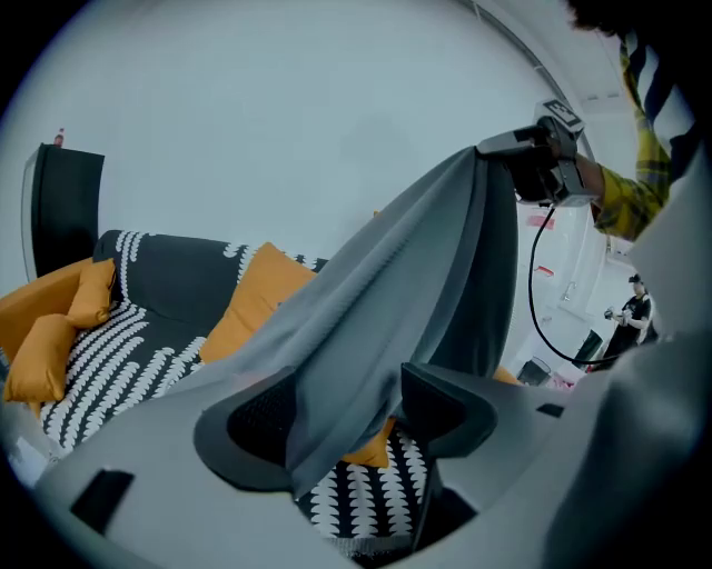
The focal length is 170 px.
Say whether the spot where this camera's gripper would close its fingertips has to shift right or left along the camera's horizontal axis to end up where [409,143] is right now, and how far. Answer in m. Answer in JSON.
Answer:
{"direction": "right", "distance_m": 0.200}

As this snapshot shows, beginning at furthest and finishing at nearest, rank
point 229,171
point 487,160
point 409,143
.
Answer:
point 409,143 > point 229,171 > point 487,160

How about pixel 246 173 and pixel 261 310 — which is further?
pixel 246 173

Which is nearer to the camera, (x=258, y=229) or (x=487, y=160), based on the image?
(x=487, y=160)

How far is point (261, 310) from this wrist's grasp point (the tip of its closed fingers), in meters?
0.317

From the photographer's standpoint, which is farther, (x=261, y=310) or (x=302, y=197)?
(x=302, y=197)

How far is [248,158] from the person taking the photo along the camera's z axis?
41.8 centimetres

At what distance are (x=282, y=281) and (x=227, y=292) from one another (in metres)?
0.238

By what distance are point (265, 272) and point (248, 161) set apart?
39.1cm

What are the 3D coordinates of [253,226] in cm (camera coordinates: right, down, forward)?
(-32.9, -20.2, 50.1)

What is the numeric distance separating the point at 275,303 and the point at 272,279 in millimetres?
69

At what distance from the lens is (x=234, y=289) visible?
0.466m

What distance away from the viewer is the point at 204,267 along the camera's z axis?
0.443m

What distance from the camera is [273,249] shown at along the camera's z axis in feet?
1.512

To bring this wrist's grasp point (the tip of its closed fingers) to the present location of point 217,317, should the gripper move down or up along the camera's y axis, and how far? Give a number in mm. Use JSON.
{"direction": "down", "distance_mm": 49}

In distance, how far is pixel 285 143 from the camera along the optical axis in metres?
0.423

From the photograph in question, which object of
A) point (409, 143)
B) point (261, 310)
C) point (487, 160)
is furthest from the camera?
point (409, 143)

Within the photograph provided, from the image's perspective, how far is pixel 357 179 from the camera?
0.499 m

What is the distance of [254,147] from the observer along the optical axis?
0.408 m

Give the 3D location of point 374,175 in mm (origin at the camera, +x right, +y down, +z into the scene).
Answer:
(77, -373, 500)

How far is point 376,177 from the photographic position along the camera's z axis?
0.503 m

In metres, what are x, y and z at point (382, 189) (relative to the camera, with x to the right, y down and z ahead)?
(0.105, -0.330, 0.521)

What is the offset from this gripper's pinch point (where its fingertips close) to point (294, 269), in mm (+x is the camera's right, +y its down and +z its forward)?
(-156, -97, 312)

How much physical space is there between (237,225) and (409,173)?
62.3 centimetres

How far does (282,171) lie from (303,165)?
0.071 metres

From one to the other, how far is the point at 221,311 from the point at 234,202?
1.193ft

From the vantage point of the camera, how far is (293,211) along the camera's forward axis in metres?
0.507
